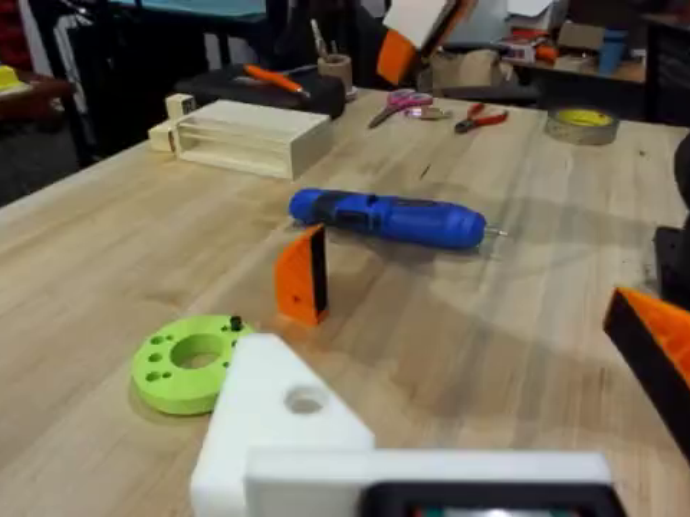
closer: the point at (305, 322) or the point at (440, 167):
point at (305, 322)
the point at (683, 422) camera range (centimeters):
16.0
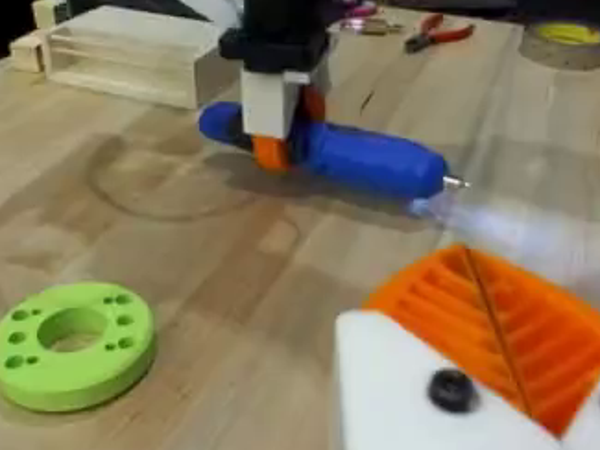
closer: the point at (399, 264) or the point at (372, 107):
point at (399, 264)
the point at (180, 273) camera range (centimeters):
45.3
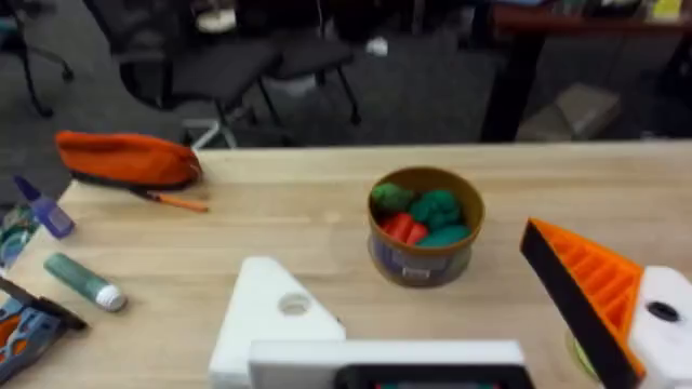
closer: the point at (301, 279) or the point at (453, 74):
point at (301, 279)
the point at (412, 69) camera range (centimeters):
230.6
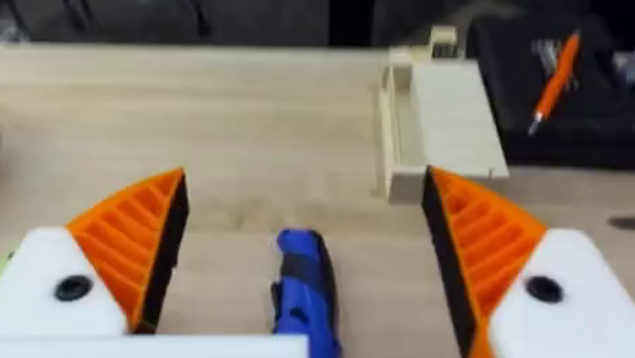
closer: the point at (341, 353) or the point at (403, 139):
point at (341, 353)
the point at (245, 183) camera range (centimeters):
54.3
